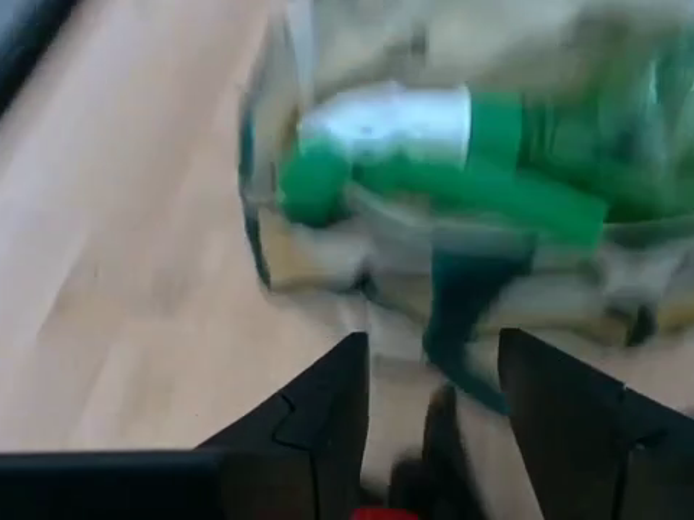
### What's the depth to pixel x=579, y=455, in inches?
2.6 inches

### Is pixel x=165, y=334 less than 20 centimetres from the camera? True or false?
false

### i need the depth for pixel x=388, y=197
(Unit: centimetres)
13.3 centimetres

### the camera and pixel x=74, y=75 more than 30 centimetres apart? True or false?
true

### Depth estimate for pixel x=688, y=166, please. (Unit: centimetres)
12.9 centimetres

